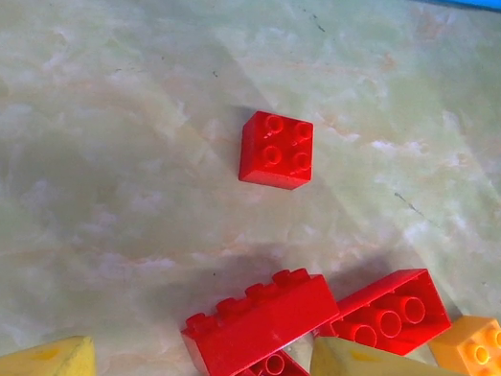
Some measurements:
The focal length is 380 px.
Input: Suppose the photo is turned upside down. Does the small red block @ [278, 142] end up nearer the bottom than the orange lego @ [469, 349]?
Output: yes
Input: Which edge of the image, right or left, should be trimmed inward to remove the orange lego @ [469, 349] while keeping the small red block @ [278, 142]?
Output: right
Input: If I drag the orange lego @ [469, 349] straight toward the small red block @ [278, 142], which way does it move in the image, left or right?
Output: left
